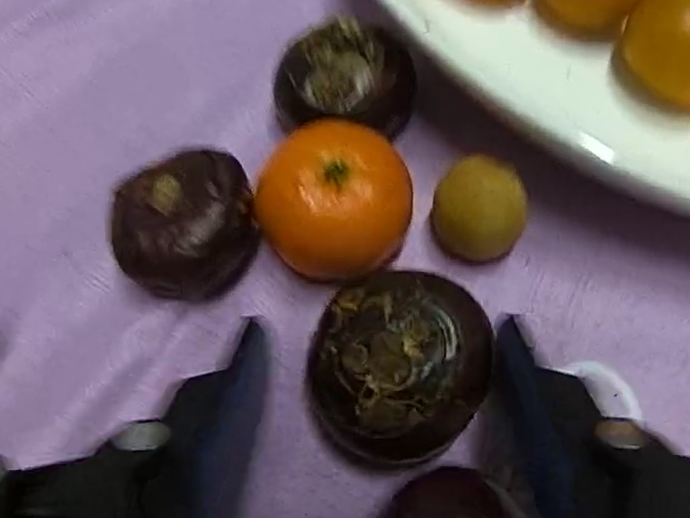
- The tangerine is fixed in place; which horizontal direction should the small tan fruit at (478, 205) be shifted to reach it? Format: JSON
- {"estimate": "left"}
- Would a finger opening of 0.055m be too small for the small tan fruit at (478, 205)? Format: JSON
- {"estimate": false}
